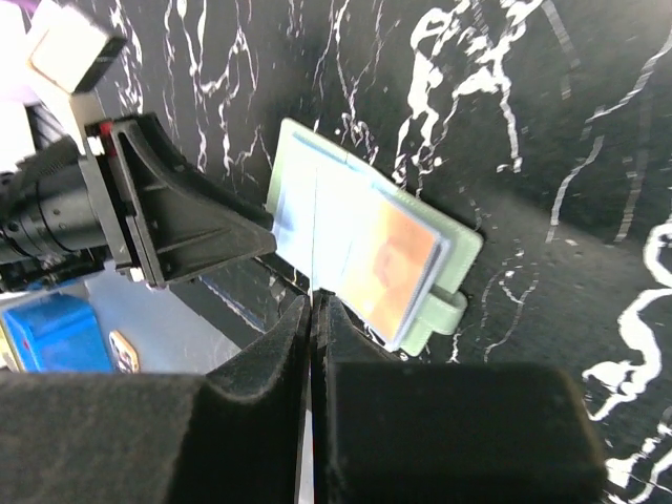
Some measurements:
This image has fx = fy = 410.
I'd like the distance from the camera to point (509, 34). around 185 millimeters
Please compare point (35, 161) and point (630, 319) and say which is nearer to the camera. point (630, 319)
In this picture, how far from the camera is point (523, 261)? around 217 millimeters
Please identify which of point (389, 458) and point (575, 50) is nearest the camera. point (389, 458)
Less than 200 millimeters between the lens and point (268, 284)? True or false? false
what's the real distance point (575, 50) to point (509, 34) around 30 millimeters
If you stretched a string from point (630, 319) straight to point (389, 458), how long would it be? around 212 millimeters
